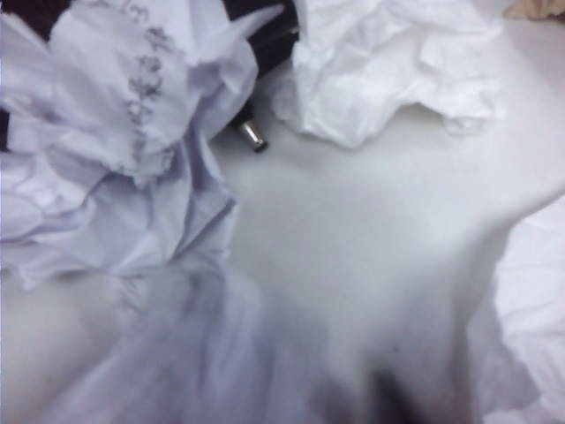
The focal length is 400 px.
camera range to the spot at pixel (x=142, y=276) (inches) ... 4.4
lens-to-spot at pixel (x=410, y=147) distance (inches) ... 4.8
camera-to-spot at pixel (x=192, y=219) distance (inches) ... 4.5
